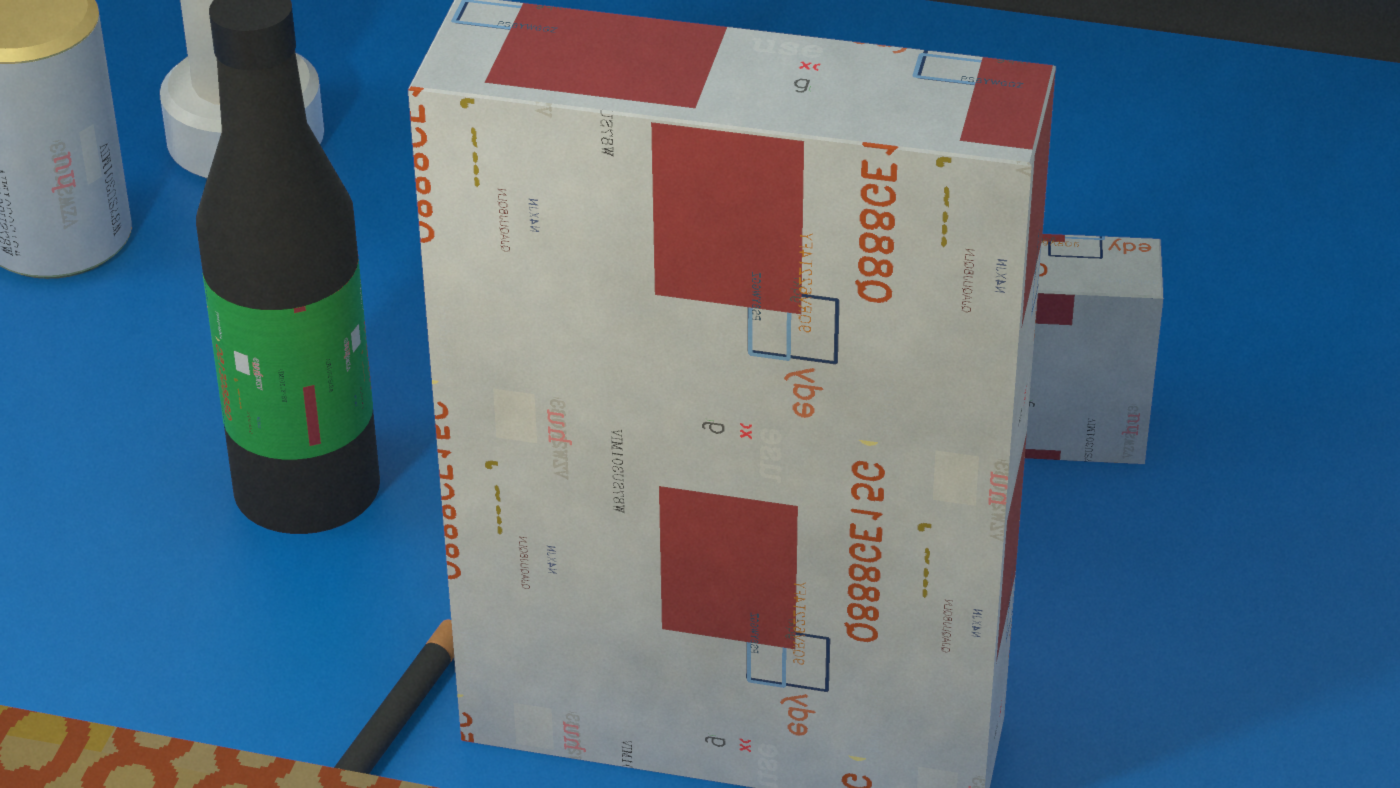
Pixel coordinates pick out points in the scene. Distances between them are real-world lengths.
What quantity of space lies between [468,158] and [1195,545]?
0.397 m

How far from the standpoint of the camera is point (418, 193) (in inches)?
39.43

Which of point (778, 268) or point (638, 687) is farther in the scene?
point (638, 687)

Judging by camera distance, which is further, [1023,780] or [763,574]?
[1023,780]

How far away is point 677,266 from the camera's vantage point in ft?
3.271

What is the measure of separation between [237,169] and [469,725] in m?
0.224

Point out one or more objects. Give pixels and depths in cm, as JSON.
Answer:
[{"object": "box", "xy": [729, 390], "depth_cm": 102.6}]

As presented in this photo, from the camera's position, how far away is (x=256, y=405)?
47.75 inches

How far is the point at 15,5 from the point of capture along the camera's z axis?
1.330 metres

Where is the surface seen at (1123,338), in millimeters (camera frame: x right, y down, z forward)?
(169, -22, 1240)

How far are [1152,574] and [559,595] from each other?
0.860 ft

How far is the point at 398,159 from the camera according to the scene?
1.451 meters

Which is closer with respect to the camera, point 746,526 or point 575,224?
point 575,224

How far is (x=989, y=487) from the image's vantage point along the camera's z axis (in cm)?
102.7

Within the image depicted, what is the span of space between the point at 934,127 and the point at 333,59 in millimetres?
617

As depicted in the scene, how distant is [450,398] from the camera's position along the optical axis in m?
1.055

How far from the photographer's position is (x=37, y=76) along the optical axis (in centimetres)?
131.1

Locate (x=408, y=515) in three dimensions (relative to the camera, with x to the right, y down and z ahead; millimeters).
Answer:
(-118, 49, 1262)
